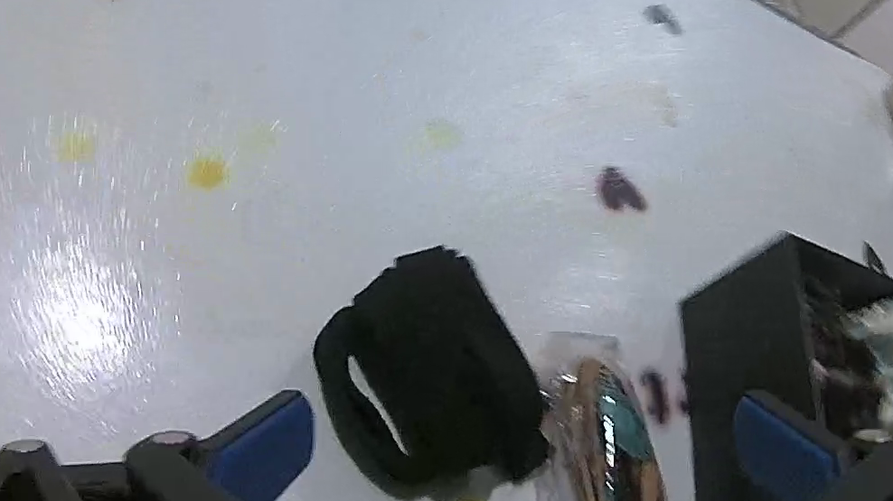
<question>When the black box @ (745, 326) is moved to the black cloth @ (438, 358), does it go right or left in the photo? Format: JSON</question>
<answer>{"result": "left"}</answer>
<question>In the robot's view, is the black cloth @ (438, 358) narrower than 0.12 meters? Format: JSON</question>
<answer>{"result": true}</answer>
